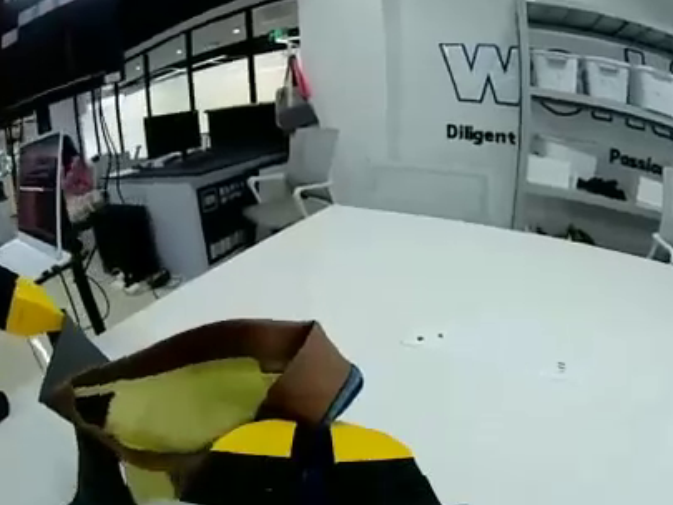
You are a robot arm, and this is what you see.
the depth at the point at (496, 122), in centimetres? 225.1 cm
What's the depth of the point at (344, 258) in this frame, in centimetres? 79.1 cm
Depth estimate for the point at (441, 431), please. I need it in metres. 0.348 m
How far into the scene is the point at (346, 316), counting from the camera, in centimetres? 57.2 cm
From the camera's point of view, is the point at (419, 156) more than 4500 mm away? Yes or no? No
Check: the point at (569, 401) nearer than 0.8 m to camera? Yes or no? Yes
